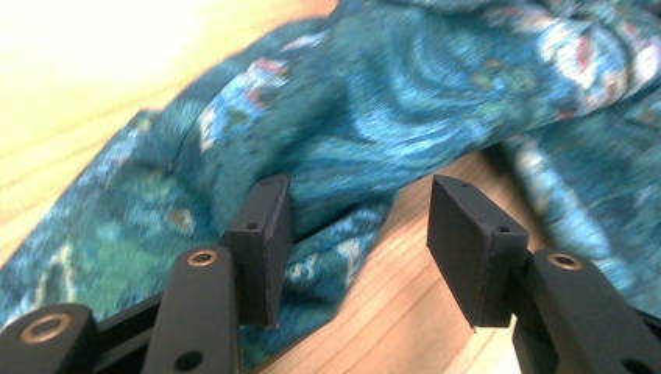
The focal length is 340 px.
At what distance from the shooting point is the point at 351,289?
0.351 ft

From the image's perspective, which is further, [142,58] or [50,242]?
[142,58]

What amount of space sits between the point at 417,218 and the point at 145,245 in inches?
3.46

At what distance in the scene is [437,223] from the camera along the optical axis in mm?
92

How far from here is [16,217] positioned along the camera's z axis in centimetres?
10.0

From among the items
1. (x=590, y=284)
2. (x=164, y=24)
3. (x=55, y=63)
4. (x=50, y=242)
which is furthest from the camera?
(x=164, y=24)

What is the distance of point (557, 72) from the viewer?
0.416 feet

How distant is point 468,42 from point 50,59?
0.16m

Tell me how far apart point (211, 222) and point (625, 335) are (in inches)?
3.32

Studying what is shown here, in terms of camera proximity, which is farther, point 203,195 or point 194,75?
point 194,75

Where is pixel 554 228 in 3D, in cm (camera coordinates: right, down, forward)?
(6.8, 1.3, 10.1)

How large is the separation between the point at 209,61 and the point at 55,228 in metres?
0.09

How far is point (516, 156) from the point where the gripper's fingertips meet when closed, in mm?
62

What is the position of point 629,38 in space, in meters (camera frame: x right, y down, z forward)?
(0.118, -0.058, 0.132)

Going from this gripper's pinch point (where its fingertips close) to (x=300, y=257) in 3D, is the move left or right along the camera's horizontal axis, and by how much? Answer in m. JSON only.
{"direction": "left", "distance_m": 0.018}

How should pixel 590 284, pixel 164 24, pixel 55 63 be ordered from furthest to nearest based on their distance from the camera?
pixel 164 24 → pixel 55 63 → pixel 590 284

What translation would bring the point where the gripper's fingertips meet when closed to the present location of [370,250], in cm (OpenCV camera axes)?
(0.3, 1.5, 0.1)

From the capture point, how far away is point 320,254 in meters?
0.09

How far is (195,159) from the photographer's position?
0.09 meters

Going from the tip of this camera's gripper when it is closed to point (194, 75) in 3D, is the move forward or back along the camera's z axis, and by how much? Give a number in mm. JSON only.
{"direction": "forward", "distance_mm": 28}

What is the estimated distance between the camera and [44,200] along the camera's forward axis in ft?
0.34

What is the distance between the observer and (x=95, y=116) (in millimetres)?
122

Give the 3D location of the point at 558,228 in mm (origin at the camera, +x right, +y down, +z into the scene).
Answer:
(69, 13, 100)

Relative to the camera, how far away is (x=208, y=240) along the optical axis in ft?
0.28

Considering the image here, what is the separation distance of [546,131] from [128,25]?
0.18 m

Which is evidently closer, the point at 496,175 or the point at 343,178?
the point at 343,178

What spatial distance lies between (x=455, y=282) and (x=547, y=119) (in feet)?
0.29
